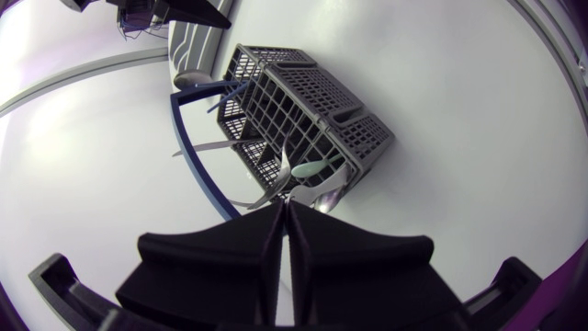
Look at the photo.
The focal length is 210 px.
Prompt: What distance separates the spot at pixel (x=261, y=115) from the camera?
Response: ~25.4 centimetres.

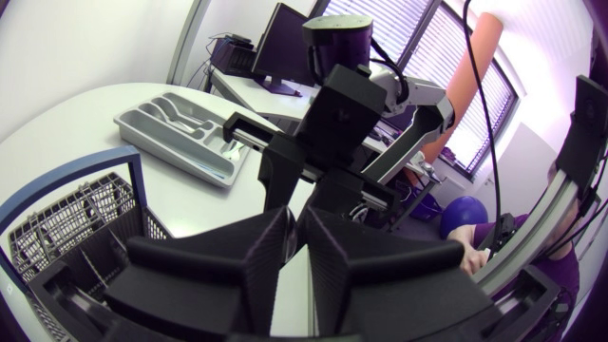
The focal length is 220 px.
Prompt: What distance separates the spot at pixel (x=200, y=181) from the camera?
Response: ~46.6 centimetres.

